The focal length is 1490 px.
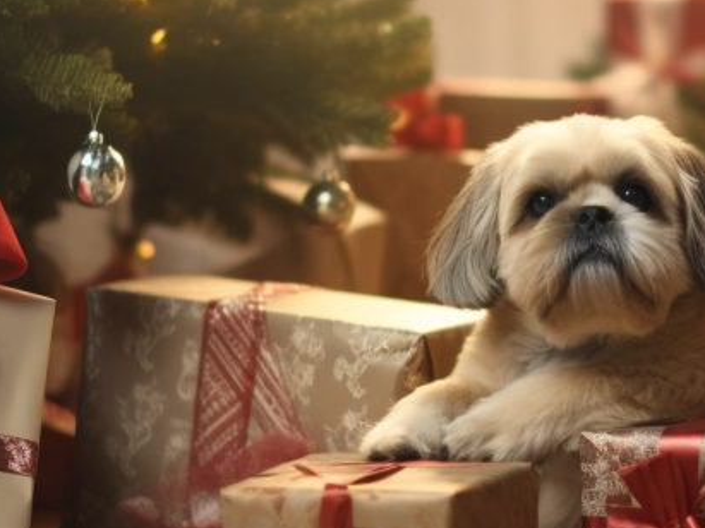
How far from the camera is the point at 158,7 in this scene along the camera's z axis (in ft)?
9.08

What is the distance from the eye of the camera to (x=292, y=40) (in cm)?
289

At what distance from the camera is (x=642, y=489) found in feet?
6.77

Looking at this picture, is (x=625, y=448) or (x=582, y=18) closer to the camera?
(x=625, y=448)

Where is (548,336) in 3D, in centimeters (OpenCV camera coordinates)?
(30, 11, 232)

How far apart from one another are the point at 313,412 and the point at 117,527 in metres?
0.44

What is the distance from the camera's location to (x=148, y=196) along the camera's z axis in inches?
122

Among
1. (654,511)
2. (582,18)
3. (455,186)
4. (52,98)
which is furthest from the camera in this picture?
(582,18)

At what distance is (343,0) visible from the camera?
330cm

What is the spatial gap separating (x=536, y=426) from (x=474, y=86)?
7.72 feet

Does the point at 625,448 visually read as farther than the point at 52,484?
No

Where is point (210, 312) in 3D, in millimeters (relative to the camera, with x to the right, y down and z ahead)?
(-243, 85, 2635)

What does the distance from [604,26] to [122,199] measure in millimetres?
2895

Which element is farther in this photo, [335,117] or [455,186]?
[455,186]

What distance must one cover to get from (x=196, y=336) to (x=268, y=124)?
54 centimetres

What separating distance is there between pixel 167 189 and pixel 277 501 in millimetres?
1196

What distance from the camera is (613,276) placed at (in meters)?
2.15

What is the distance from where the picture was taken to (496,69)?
7.01 m

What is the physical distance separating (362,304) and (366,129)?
0.41m

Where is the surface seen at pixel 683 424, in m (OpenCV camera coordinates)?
(0.48, 0.23, 2.12)

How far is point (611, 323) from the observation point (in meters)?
2.21

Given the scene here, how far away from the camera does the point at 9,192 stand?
263 cm

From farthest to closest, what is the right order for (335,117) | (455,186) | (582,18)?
(582,18)
(455,186)
(335,117)
